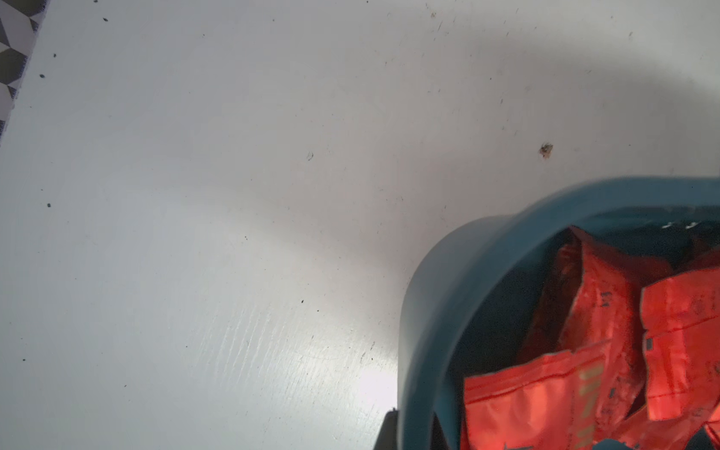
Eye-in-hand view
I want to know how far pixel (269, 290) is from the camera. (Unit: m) 0.199 m from the camera.
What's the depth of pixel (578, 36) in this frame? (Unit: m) Roughly 0.196 m.
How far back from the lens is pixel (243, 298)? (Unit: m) 0.199 m.
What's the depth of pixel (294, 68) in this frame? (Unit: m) 0.201 m, roughly.
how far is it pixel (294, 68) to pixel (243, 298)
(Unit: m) Roughly 0.149 m in a straight line.
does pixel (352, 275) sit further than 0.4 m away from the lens no
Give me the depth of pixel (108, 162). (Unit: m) The depth is 0.203 m.
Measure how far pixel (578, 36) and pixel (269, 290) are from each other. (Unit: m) I get 0.270 m.
